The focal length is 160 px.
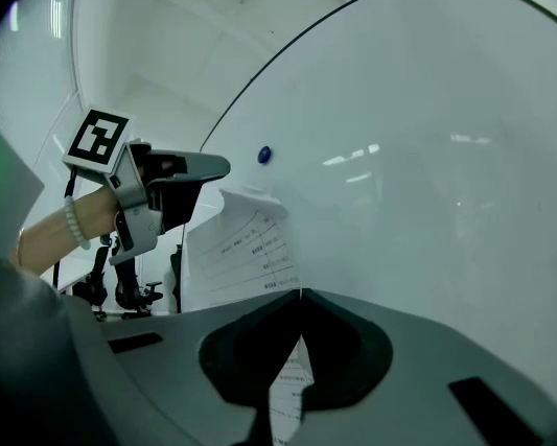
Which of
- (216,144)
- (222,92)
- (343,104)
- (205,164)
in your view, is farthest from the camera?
(222,92)

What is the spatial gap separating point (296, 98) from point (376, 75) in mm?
135

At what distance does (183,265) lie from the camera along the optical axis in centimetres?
64.9

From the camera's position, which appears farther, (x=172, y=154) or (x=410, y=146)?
(x=172, y=154)

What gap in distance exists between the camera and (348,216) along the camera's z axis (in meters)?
0.121

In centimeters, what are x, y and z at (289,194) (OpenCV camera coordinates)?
(1.3, -3.3, 18.2)

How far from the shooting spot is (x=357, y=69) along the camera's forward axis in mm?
127

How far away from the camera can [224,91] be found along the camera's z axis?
7.174 ft

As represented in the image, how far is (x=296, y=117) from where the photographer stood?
201 mm

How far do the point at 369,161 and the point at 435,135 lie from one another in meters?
0.057

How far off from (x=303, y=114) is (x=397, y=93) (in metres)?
0.127

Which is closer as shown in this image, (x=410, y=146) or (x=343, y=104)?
(x=410, y=146)

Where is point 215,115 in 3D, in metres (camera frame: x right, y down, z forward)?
(-1.319, -2.119, 2.716)

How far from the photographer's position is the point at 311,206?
6.05 inches

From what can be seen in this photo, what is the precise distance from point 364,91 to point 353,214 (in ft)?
0.452

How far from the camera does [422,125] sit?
78 millimetres

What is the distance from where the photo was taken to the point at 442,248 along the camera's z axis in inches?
2.61
